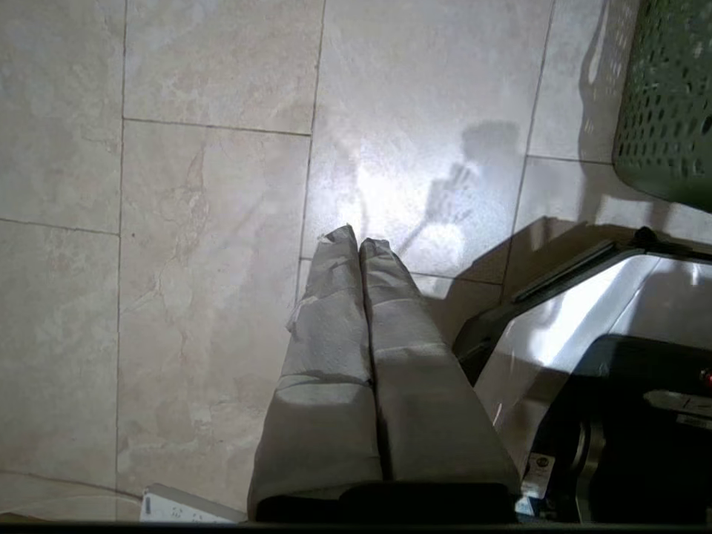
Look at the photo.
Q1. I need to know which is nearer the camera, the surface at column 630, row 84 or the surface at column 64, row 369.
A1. I'd say the surface at column 630, row 84.

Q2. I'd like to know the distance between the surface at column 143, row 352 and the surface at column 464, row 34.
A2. Somewhere around 75.8 centimetres.

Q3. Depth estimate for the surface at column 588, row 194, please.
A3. Estimated at 75.6 centimetres.

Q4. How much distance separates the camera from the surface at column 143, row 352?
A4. Roughly 86.3 centimetres from the viewpoint.

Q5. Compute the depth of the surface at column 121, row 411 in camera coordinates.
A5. About 88.7 centimetres from the camera.

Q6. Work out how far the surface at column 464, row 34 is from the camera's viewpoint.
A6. Approximately 72.8 centimetres.

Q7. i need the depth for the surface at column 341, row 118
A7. Close to 76.2 centimetres.

